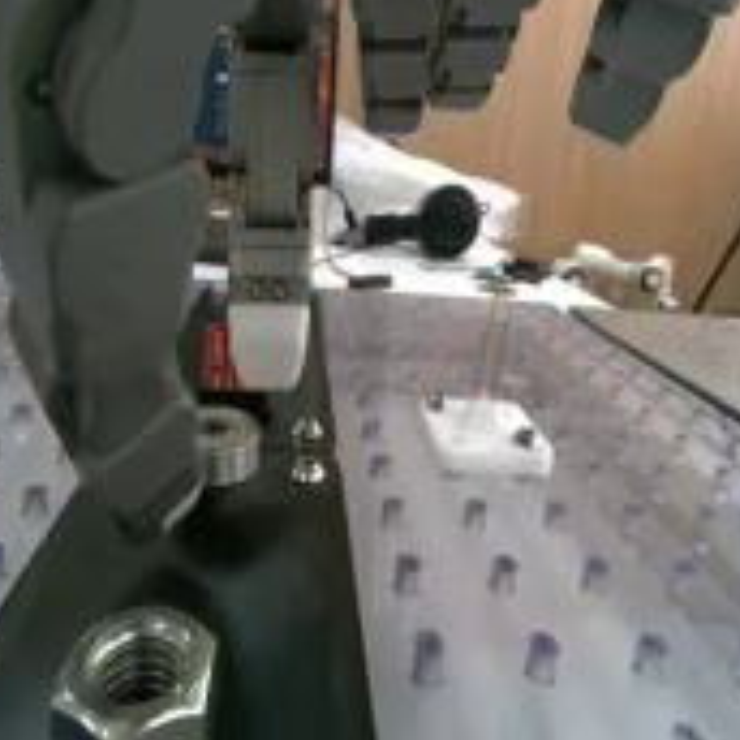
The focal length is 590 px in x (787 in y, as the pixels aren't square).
**The black strip seen at (x=277, y=582) or the surface at (x=570, y=208): which one is nearer the camera?**
The black strip seen at (x=277, y=582)

**From the camera, how far is the bearing seen at (x=230, y=445)?**
About 0.136 metres

**How far back from the lens is the surface at (x=380, y=660)?**
About 0.120 metres

**Relative to the camera, is the surface at (x=101, y=552) nearer than the surface at (x=316, y=393)?**
Yep

**Quick one: the surface at (x=419, y=273) or the surface at (x=729, y=561), which is farther out from the camera?**
The surface at (x=419, y=273)

**what's the real distance the surface at (x=316, y=393) to the black strip seen at (x=277, y=582)**
About 0.096 metres

